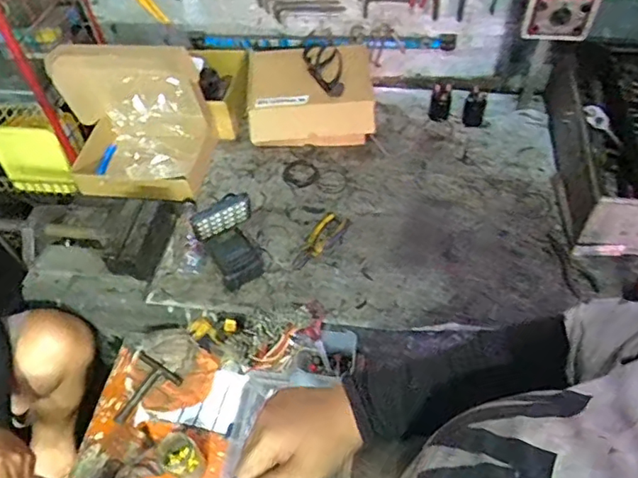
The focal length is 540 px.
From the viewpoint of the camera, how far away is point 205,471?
3.025ft

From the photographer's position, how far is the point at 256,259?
39.56 inches

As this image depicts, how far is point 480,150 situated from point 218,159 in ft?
1.953

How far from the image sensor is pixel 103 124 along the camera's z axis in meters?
1.262

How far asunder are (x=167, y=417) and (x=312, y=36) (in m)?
0.909

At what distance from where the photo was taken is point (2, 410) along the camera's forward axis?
2.892 feet

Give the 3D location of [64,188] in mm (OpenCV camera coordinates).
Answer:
(-688, -137, 1467)

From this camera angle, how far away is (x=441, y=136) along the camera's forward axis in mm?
1251

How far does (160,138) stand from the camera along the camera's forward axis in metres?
1.223

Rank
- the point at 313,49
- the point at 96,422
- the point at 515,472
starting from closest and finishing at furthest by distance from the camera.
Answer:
the point at 515,472
the point at 96,422
the point at 313,49

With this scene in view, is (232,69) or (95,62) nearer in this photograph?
(95,62)

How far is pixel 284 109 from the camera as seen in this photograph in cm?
113.4

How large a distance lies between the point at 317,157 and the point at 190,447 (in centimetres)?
67.6

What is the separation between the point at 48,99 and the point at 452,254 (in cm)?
96.7

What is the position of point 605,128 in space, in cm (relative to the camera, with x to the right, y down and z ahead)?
(58.6, -22.5, 110.9)

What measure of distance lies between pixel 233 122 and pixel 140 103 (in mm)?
216

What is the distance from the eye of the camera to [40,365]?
101.0cm

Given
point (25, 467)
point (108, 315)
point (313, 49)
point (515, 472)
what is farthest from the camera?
point (313, 49)

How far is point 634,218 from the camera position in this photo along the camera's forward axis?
947 millimetres

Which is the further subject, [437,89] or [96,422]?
[437,89]

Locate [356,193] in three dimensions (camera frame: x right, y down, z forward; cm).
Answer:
(8.0, -9.8, 116.6)

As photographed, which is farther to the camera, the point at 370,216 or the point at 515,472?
the point at 370,216

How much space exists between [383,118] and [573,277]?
1.799ft
